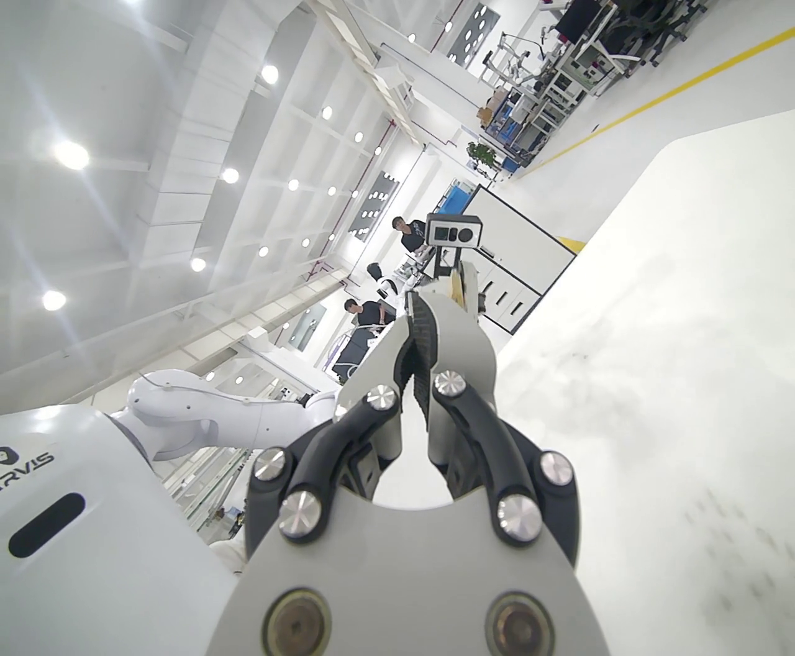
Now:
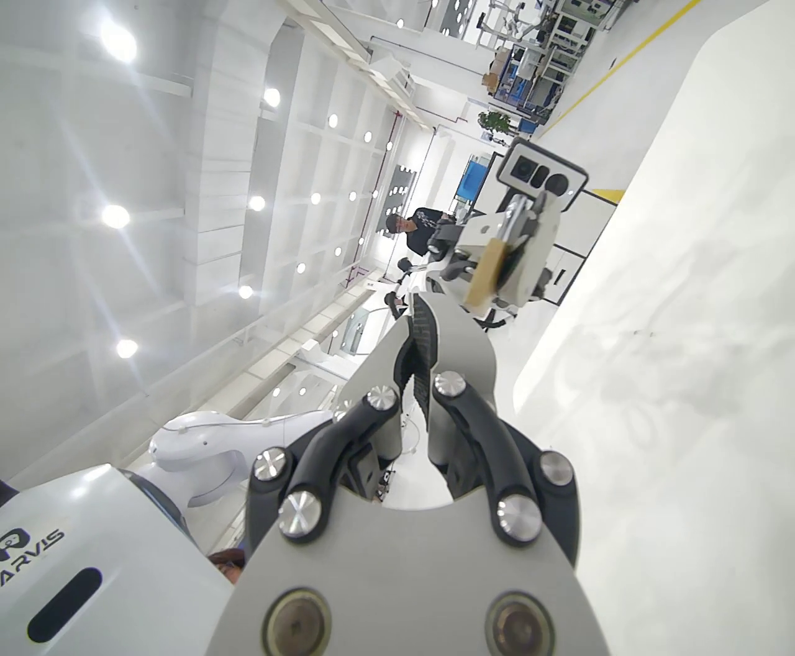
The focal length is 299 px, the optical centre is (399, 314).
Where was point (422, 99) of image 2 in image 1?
[418, 114]
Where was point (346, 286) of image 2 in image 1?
[307, 279]
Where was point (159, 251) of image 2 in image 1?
[114, 202]
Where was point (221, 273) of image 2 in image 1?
[175, 239]
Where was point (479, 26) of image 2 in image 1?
[485, 62]
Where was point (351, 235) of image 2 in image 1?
[323, 229]
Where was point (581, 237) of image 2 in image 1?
[540, 277]
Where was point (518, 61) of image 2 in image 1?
[513, 103]
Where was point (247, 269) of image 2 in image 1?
[204, 241]
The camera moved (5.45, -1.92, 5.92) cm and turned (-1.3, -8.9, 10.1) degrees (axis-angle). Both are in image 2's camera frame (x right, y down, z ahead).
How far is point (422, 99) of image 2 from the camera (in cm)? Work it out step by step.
Match in image 1: (418, 114)
Lens distortion: small
Without the rotation = (418, 114) rotated by (1.3, 8.9, -10.1) degrees = (428, 97)
Shift in x = 428 - 422 = 6 px, too small to triangulate
Estimated depth ≈ 545.1 cm
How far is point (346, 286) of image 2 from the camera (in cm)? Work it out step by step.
Match in image 1: (307, 279)
Lens distortion: small
Without the rotation = (307, 279) rotated by (1.3, 8.9, -10.1) degrees = (350, 286)
Shift in x = 350 - 346 = 4 px, too small to triangulate
Estimated depth ≈ 652.0 cm
